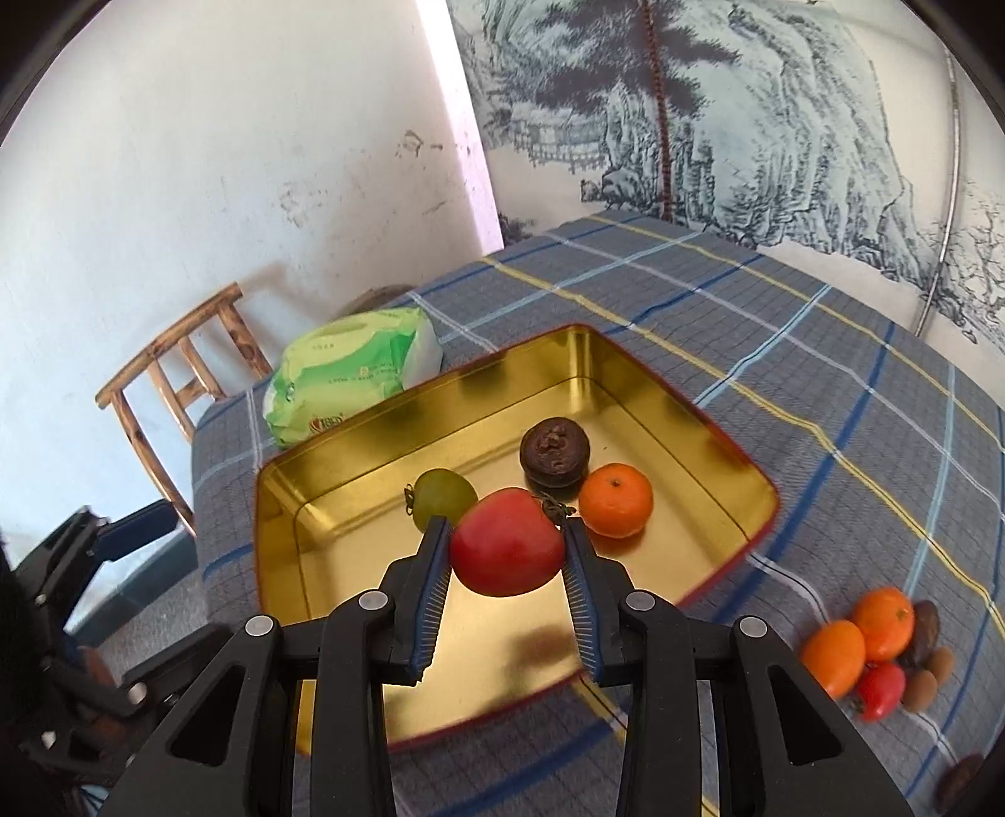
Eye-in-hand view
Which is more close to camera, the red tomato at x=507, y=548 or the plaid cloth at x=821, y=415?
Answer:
The red tomato
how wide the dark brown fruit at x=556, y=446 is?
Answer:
Around 3.9 centimeters
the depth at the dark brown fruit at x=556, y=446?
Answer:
Around 21.0 centimeters
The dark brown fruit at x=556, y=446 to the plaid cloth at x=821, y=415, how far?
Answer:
Around 20.9 centimeters
